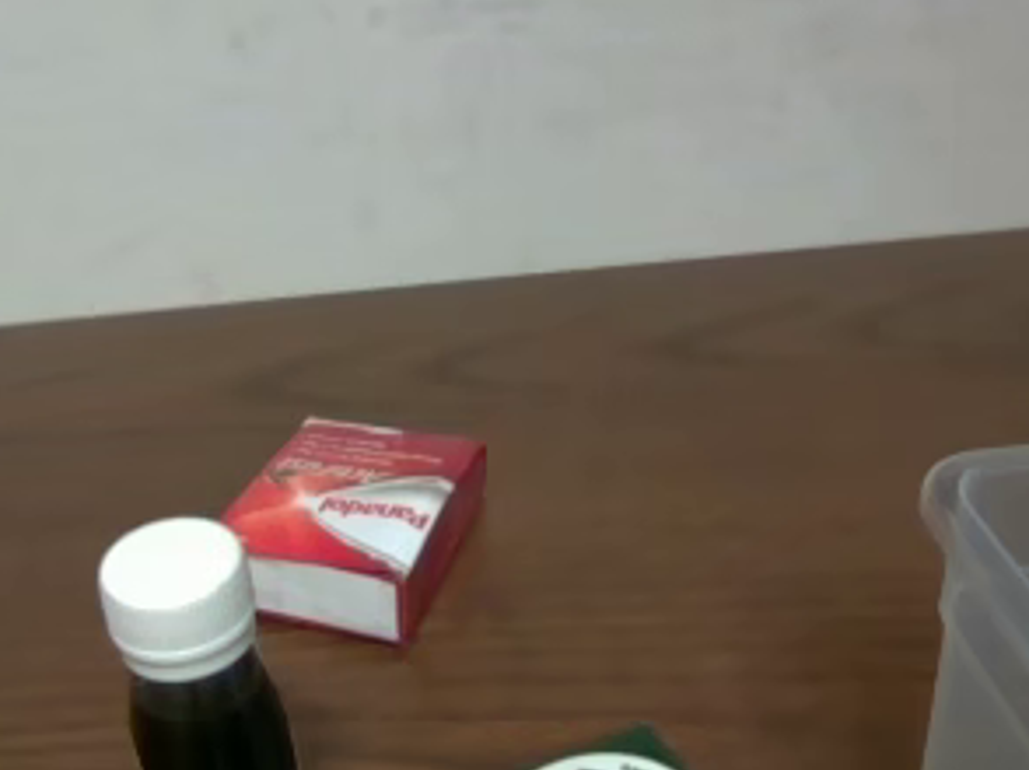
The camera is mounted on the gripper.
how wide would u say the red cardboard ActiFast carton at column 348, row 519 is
0.075 m
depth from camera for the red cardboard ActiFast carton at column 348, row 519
0.372 m
